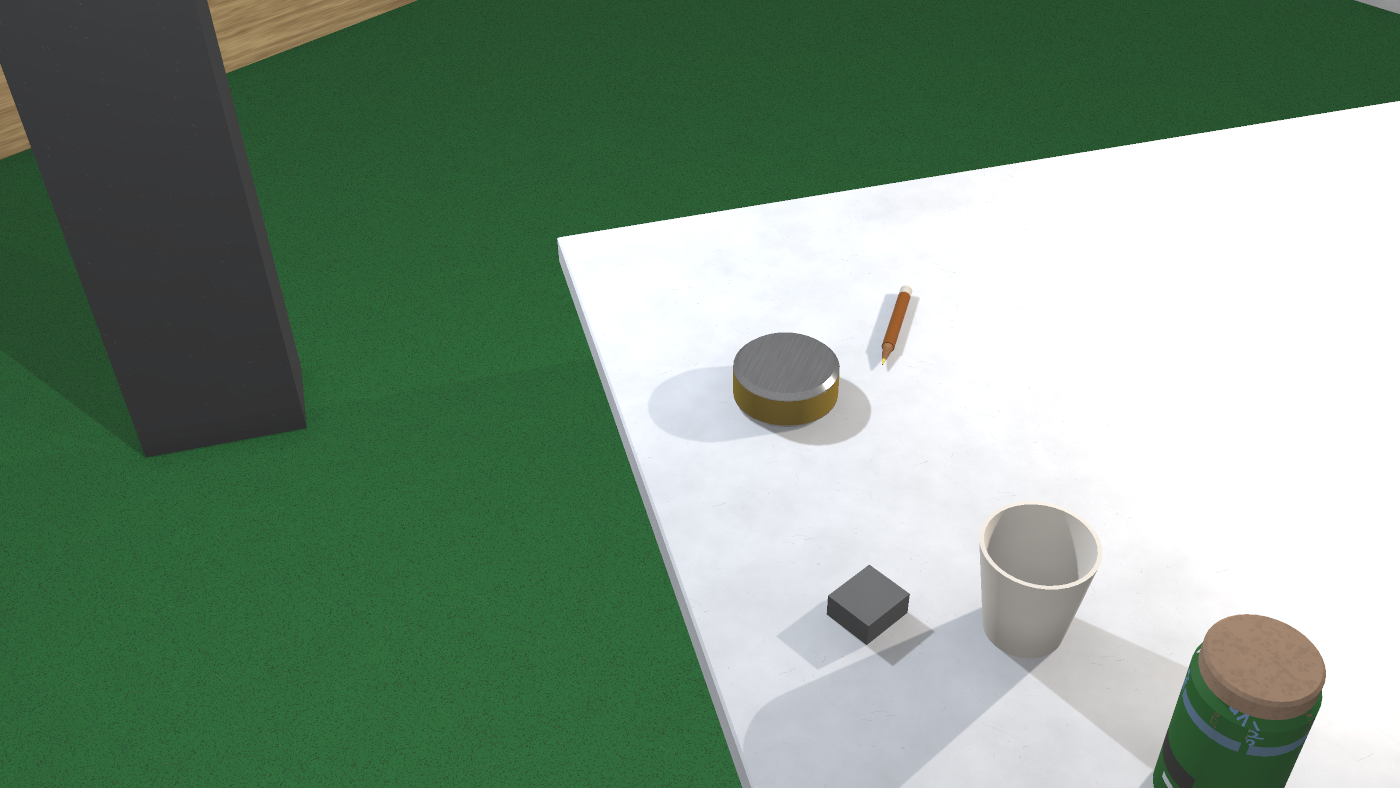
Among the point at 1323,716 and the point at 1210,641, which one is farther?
the point at 1323,716

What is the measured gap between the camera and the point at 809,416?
1.092 metres

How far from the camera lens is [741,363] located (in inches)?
43.54

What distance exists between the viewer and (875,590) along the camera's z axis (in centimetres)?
94.3

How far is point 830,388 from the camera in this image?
1090 mm

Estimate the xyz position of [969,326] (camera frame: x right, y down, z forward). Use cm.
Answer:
(23.2, -5.8, 119.6)

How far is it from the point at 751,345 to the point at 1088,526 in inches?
13.02

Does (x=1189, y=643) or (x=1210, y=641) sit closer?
(x=1210, y=641)

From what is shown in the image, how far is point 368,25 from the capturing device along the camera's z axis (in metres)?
3.270

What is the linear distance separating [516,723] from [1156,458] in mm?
967

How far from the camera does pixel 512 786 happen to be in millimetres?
1678

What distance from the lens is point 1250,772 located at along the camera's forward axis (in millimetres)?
765

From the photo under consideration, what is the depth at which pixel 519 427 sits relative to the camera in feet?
7.140

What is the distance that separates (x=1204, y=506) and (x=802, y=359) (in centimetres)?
32.2

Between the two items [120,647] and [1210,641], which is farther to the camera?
[120,647]

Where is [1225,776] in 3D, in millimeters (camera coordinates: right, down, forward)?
(292, 213, 773)

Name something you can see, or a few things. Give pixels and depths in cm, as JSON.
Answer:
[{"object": "can", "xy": [786, 379], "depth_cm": 109.0}, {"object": "block", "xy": [868, 604], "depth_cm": 93.3}]

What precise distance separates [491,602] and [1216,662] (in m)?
1.289
